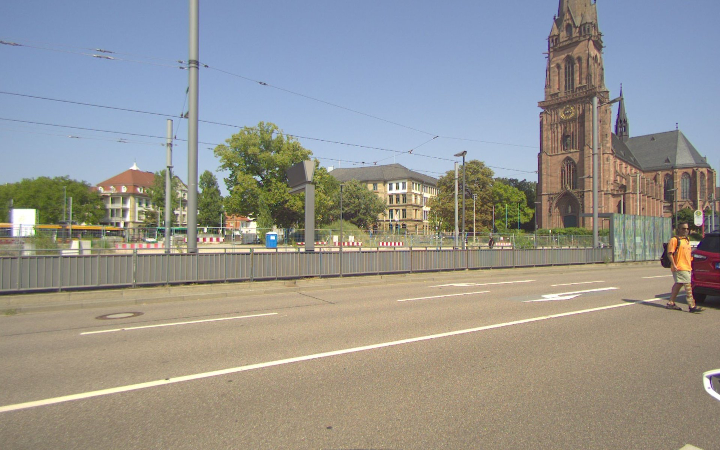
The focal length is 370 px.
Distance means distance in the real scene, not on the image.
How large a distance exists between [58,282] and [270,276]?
4856mm

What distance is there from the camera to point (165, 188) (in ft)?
61.5

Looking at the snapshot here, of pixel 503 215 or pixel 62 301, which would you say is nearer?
pixel 62 301

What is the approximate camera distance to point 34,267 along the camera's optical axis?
8.14 metres

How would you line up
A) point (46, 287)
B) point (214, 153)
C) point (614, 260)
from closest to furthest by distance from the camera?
1. point (46, 287)
2. point (614, 260)
3. point (214, 153)

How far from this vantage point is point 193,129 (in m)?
9.99

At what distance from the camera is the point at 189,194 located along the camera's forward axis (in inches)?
387

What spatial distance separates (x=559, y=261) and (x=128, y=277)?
59.6 feet

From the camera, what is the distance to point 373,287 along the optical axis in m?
10.4

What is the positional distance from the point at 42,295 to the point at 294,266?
19.2 feet

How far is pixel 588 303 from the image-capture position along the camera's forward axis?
7754mm

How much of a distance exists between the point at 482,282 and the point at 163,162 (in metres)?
16.2

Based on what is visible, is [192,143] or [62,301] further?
[192,143]

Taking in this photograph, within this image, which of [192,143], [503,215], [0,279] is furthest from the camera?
[503,215]

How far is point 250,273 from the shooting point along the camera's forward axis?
1048 centimetres

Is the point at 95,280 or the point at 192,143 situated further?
the point at 192,143

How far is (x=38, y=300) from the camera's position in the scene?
7861 mm

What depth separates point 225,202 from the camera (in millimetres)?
63167

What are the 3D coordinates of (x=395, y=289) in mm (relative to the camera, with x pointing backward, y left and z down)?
(-9992, -870, 1598)

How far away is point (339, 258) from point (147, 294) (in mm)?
5422

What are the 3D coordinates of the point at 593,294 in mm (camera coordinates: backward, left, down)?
(-8918, -5576, 1548)

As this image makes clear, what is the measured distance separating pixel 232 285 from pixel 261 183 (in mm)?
60482

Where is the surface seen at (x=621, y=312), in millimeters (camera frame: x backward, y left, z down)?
(-6823, -4793, 1516)
